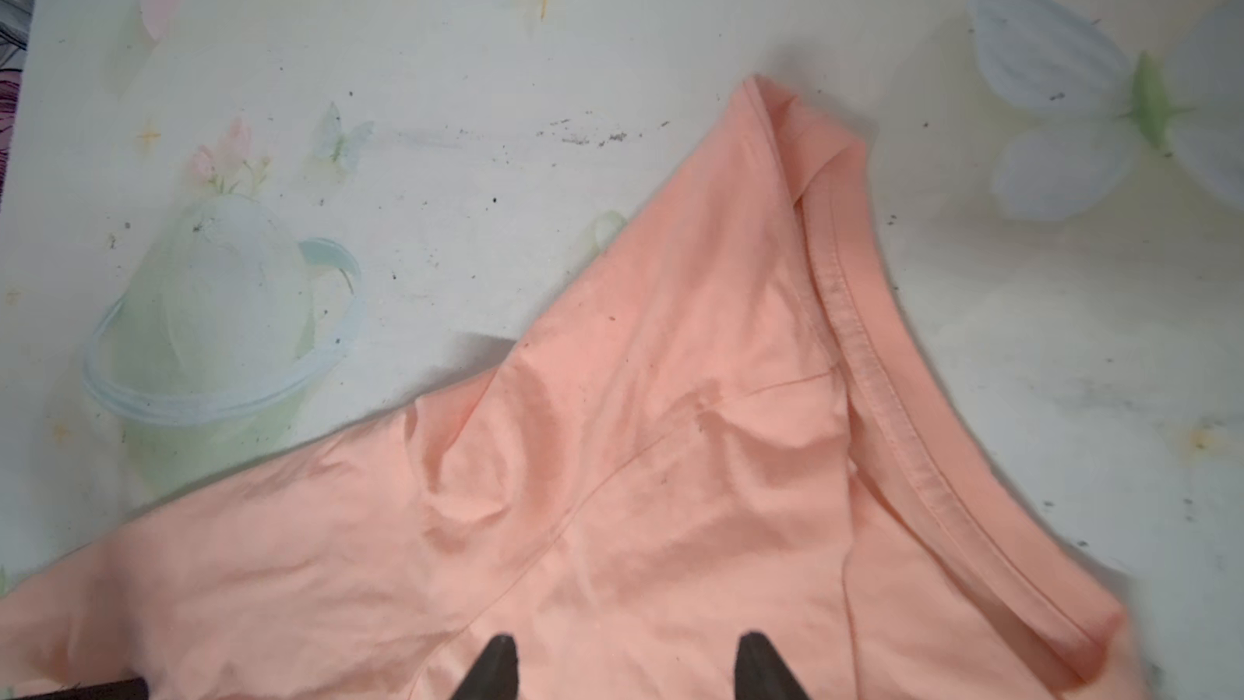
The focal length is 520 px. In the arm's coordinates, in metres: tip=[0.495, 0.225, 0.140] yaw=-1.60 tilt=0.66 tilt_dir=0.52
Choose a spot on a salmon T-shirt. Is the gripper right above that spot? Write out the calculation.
Salmon T-shirt: pixel (711, 464)
Spot straight below the gripper: (741, 521)
Offset right in the picture ~ -0.012 m
Offset up in the picture ~ 0.021 m
Picture right, in the arm's axes = (cos(yaw), sin(yaw)) = (cos(-1.60), sin(-1.60)) = (-0.029, -1.000)
Picture up, in the arm's axes = (-sin(yaw), cos(yaw)) = (1.000, -0.029)
Move = offset right * picture right + offset up * picture up = -0.012 * (-0.029, -1.000) + 0.021 * (1.000, -0.029) = (0.021, 0.011) m
Target = tip + move = (0.495, 0.225) + (0.021, 0.011) = (0.516, 0.236) m
Length of the move = sqrt(0.021**2 + 0.011**2) = 0.024 m
Lined up (within 0.02 m)? 0.024 >= 0.02, so no
